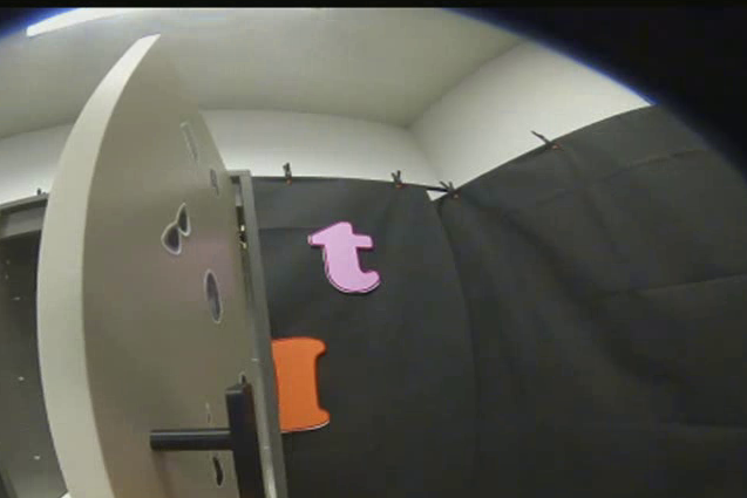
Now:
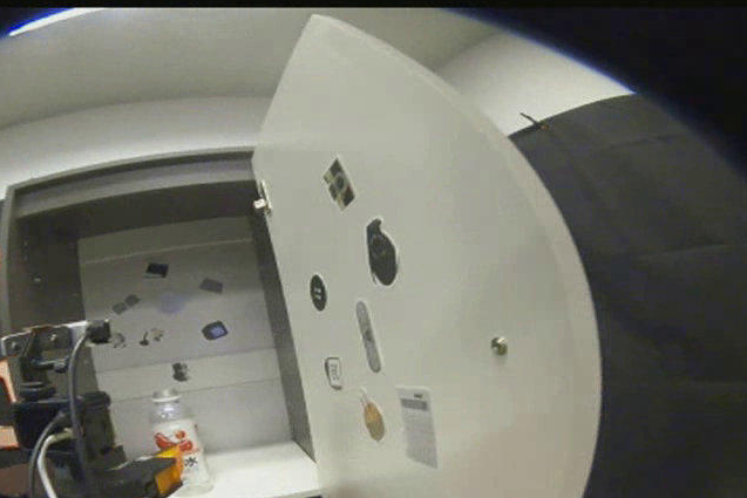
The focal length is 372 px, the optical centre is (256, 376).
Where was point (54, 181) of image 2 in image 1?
[38, 202]
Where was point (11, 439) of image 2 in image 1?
out of view
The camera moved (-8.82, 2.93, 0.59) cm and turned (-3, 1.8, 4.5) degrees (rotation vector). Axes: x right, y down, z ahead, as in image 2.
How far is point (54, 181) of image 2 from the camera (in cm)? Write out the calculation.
Same point in image 1: (38, 202)
Lens distortion: too large to triangulate
Depth ≈ 44.9 cm
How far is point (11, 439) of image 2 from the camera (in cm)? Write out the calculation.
Same point in image 1: out of view, so can't triangulate
Depth ≈ 91.6 cm
